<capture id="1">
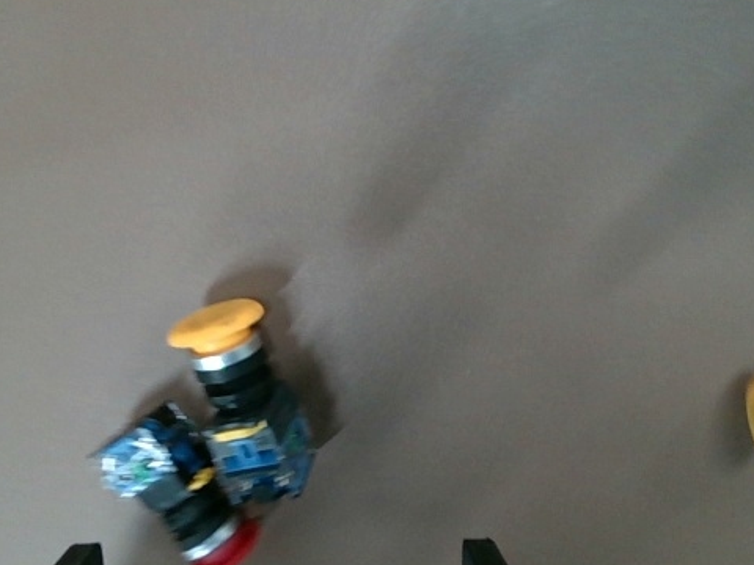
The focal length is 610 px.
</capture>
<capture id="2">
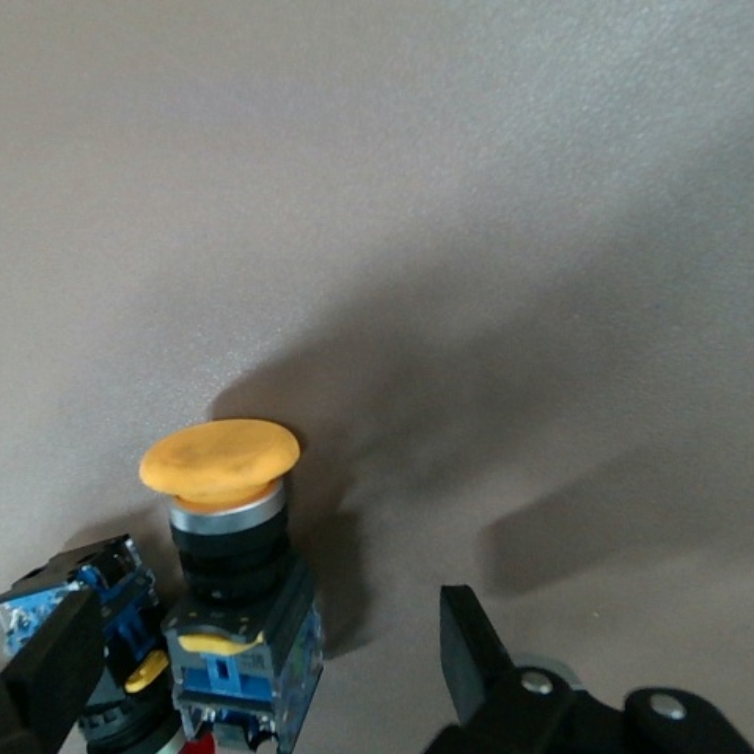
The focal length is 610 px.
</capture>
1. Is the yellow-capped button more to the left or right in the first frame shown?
Left
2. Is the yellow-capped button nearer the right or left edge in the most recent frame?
Left
